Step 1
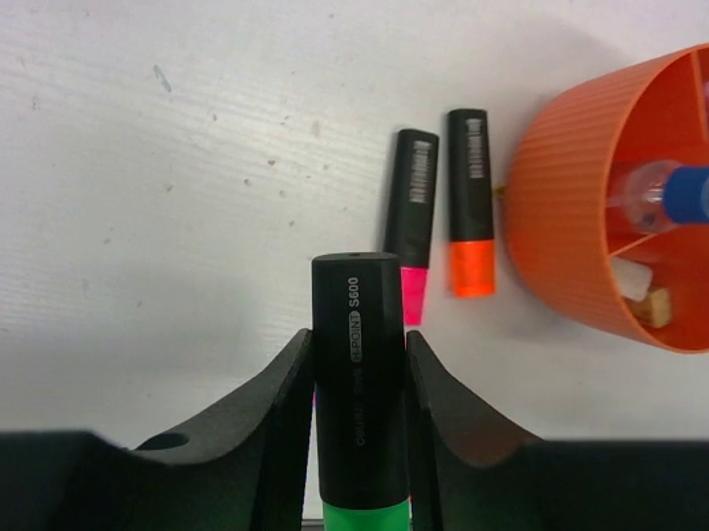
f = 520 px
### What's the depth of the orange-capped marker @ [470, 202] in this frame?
The camera sees the orange-capped marker @ [470, 202] at a depth of 287 millimetres.

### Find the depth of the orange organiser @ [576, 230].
Seen from the camera, the orange organiser @ [576, 230] lies at a depth of 230 millimetres.

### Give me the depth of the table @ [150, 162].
The distance from the camera to the table @ [150, 162] is 243 millimetres.

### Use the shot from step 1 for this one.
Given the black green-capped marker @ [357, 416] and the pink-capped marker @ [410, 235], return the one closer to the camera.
When the black green-capped marker @ [357, 416] and the pink-capped marker @ [410, 235] are compared by distance to the camera, the closer is the black green-capped marker.

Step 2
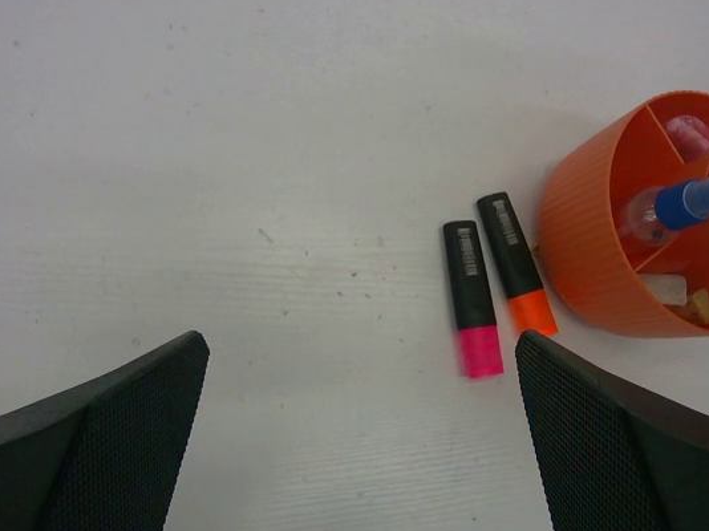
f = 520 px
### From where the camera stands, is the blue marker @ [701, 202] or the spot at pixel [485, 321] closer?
Weighing the blue marker @ [701, 202] against the spot at pixel [485, 321] for camera distance, the nearer is the blue marker @ [701, 202].

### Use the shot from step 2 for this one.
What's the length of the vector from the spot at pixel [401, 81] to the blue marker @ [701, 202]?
The vector from the spot at pixel [401, 81] to the blue marker @ [701, 202] has a length of 214 millimetres.

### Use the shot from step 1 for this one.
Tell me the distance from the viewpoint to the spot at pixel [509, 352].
The estimated depth of the spot at pixel [509, 352] from the camera is 321 millimetres.

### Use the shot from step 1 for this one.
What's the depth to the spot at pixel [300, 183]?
The camera sees the spot at pixel [300, 183] at a depth of 268 millimetres.

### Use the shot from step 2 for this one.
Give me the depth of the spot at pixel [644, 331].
The camera sees the spot at pixel [644, 331] at a depth of 305 millimetres.

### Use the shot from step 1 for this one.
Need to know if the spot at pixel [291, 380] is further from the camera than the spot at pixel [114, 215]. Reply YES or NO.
NO

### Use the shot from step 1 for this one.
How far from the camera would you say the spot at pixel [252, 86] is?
The range from the camera to the spot at pixel [252, 86] is 256 millimetres.

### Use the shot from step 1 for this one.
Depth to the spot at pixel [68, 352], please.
The distance from the camera to the spot at pixel [68, 352] is 239 millimetres.

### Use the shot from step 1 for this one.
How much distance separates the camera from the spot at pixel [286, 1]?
The spot at pixel [286, 1] is at a depth of 258 millimetres.

